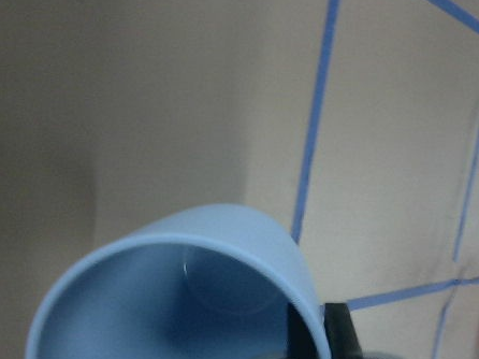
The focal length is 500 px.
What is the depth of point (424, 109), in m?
0.399
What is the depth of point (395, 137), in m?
0.379
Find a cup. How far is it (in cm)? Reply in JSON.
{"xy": [191, 293], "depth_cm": 22.9}
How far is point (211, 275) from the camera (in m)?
0.235
